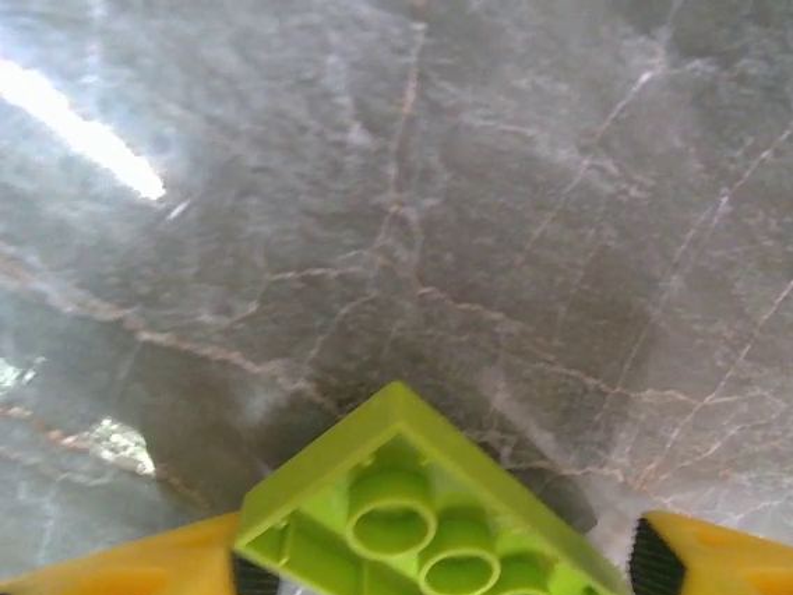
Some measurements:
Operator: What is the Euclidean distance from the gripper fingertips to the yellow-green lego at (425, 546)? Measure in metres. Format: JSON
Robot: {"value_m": 0.013}
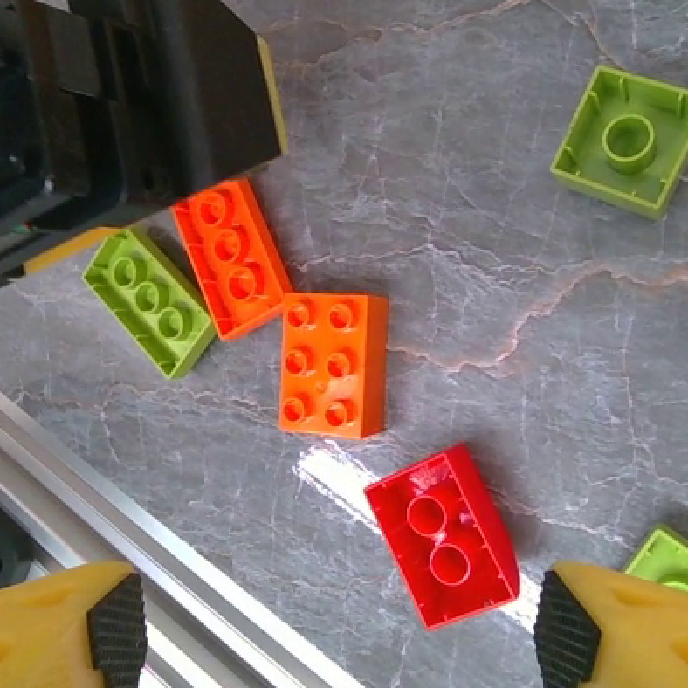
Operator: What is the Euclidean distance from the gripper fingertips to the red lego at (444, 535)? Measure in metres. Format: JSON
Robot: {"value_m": 0.125}
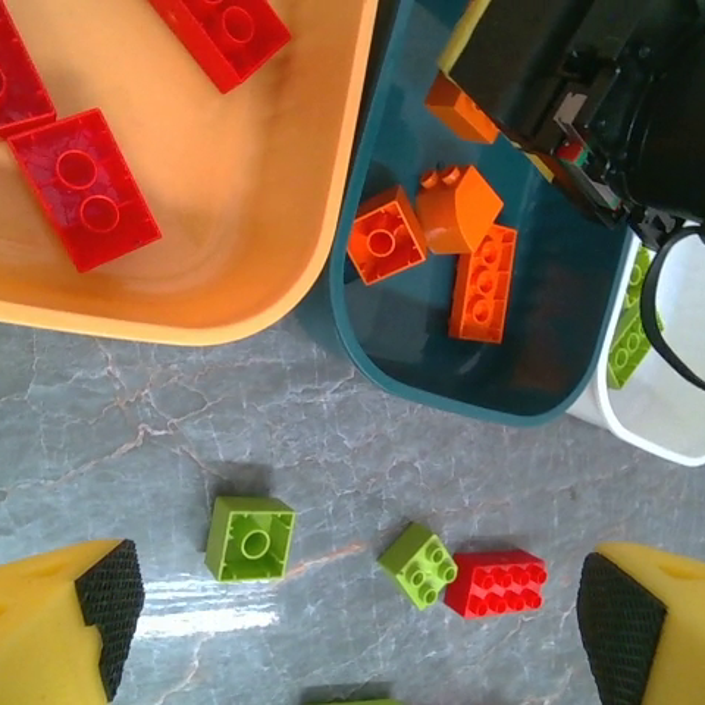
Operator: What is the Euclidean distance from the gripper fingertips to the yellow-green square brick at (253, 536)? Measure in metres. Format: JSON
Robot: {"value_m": 0.178}
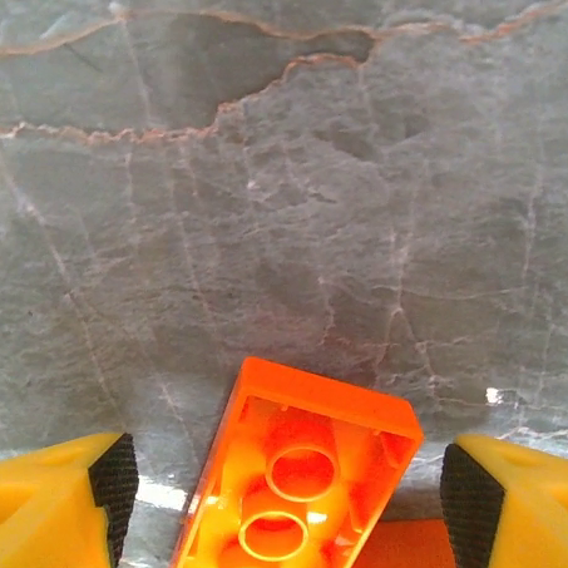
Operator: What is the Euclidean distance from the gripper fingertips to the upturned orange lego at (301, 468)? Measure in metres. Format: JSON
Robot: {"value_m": 0.007}
